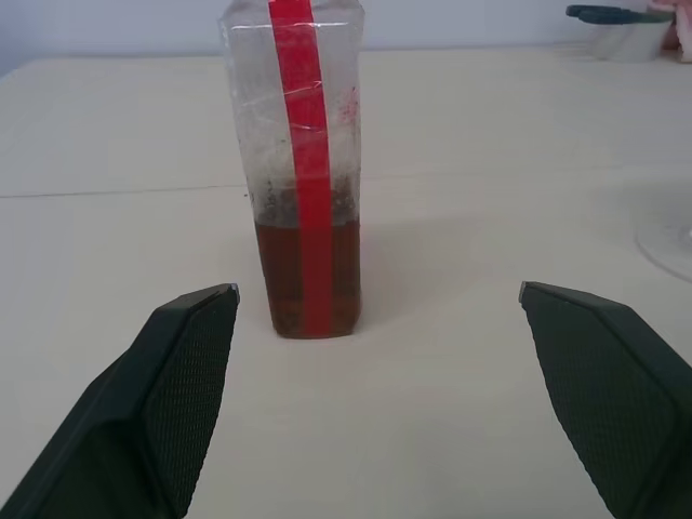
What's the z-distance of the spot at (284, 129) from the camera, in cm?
~14.5 cm.
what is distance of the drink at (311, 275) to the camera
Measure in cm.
~17.5 cm.
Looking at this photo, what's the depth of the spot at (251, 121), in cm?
~14.4 cm.
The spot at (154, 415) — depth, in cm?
~6.0 cm.
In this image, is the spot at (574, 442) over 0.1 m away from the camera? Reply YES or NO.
NO.
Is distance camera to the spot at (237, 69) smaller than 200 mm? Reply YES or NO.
YES.
